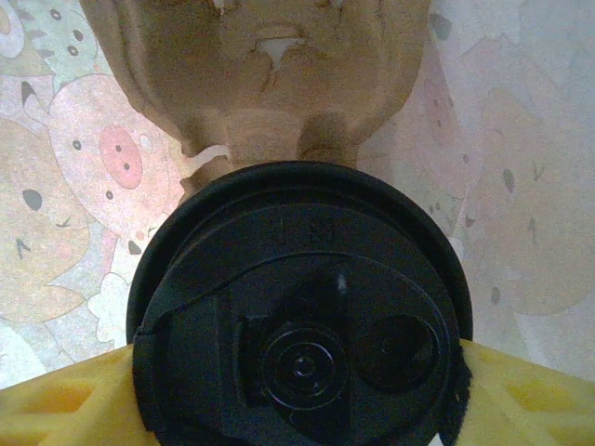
Seen from the camera, the takeout coffee at x=299, y=308 lies at a depth of 3.0 inches.
Between the spot at x=588, y=159 and the spot at x=384, y=269, the one lying at greater depth is the spot at x=588, y=159.
The distance from the camera to the spot at x=417, y=296 is 3.0 inches.
Along the camera's viewing axis, the spot at x=273, y=293 is 2.9 inches out.
The spot at x=402, y=235 has a depth from the camera of 3.1 inches.
